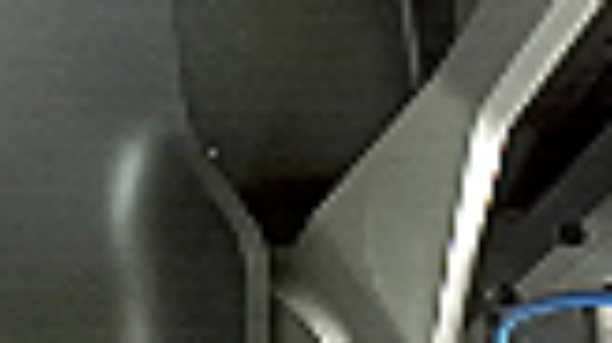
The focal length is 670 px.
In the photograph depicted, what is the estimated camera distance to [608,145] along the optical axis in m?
0.19

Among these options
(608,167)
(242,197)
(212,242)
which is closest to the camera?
(608,167)

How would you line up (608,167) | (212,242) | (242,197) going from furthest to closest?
(242,197) > (212,242) > (608,167)

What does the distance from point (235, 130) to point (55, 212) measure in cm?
11.2

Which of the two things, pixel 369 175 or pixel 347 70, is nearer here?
pixel 369 175

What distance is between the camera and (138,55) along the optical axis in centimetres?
26.3

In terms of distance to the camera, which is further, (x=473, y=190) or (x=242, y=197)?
(x=242, y=197)

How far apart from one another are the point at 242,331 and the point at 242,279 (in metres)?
0.02

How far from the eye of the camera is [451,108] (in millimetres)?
218

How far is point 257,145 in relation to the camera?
0.34 m

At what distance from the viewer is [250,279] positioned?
246mm

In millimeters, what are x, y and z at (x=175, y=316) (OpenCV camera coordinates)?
(-51, 57, 259)

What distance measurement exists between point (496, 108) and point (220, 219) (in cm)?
10.7

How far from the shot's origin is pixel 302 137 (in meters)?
0.36

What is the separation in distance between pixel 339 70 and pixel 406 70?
5.5cm

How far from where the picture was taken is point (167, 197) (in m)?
0.26

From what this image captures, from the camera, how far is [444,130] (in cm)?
22.0

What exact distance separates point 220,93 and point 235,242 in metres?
0.10

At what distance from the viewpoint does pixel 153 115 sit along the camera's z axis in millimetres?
267

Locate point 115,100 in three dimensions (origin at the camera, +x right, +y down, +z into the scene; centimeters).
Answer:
(-7.2, -2.6, 25.7)

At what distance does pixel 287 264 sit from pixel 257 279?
0.02m

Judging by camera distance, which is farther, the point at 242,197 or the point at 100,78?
the point at 242,197

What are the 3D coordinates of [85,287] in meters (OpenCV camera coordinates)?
(-0.082, 0.043, 0.249)
